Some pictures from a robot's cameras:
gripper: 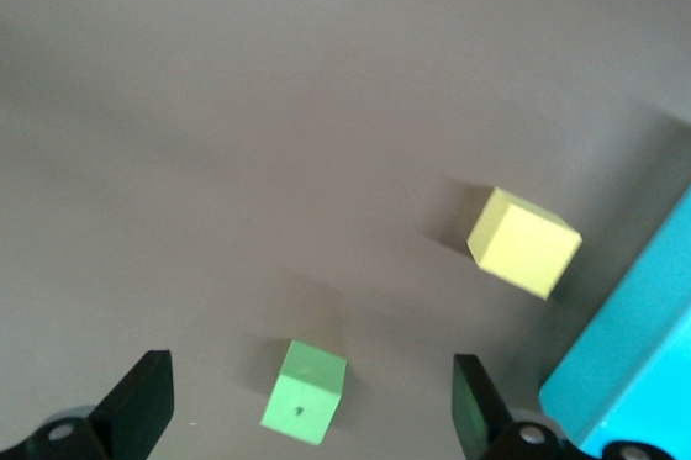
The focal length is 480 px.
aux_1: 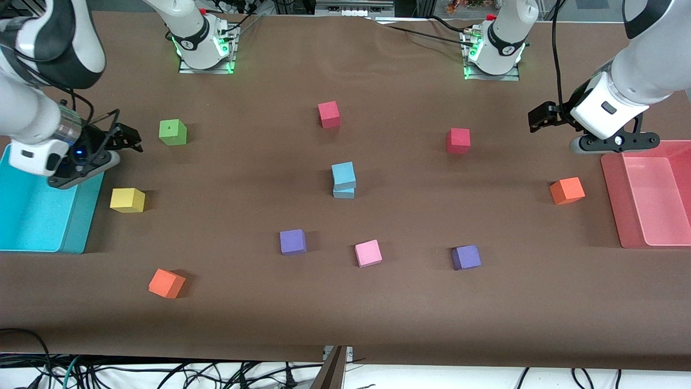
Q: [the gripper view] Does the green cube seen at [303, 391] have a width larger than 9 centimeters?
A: Nope.
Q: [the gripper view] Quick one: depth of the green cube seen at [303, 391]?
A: Looks like 43.6 centimeters.
